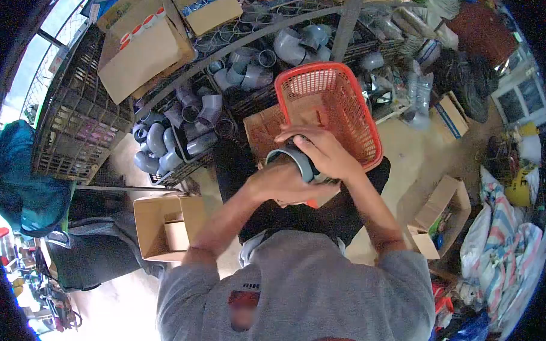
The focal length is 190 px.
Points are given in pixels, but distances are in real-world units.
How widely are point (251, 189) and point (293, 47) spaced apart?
0.800m

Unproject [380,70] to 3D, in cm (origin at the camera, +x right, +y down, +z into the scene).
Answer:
(69.0, -64.7, 91.9)

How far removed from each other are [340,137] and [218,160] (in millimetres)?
615

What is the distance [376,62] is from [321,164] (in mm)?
1066

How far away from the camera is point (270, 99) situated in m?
0.866

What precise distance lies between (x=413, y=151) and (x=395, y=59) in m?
0.654

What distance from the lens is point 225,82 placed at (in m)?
0.862

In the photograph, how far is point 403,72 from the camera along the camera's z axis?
0.914 m

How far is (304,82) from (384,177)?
523 millimetres

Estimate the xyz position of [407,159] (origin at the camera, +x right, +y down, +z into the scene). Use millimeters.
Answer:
(903, -79, 1010)

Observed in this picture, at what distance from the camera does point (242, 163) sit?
3.088 feet

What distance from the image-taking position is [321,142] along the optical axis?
1.072ft

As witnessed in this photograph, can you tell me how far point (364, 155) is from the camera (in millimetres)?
702

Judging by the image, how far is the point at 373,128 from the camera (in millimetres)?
582

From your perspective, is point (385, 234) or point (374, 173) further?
point (374, 173)

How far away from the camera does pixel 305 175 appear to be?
33.7 centimetres

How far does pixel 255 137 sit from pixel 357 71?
0.731 metres

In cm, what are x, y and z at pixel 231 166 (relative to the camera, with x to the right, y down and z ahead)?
(-21.4, -2.0, 94.3)

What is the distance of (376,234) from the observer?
0.365 metres
